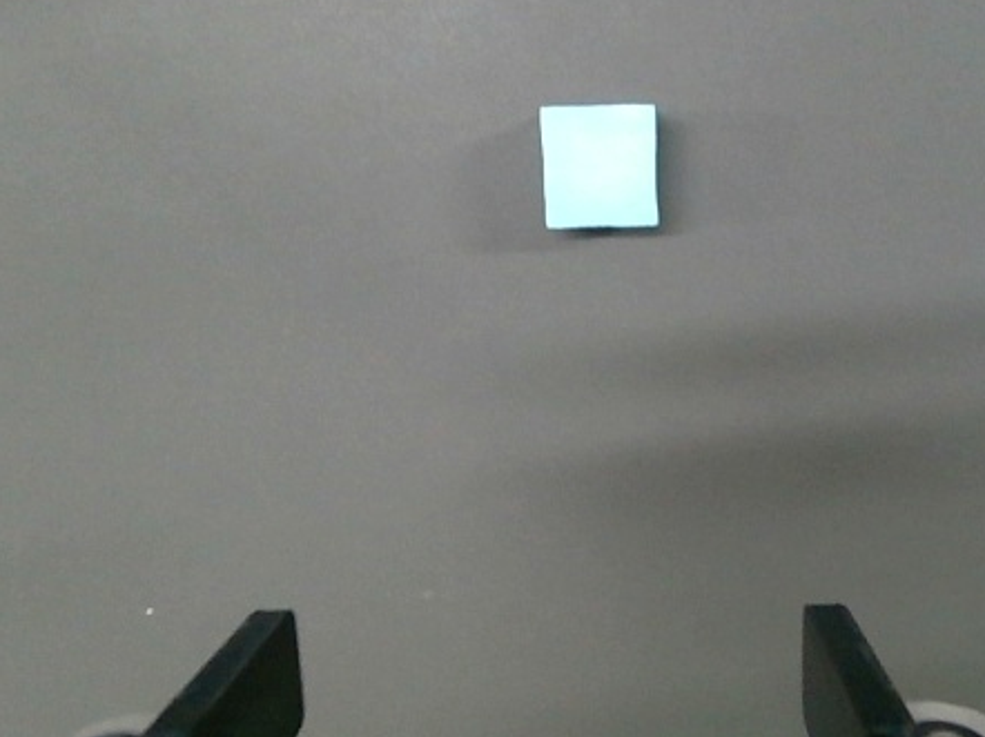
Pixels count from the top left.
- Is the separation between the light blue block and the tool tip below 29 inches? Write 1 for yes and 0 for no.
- 1
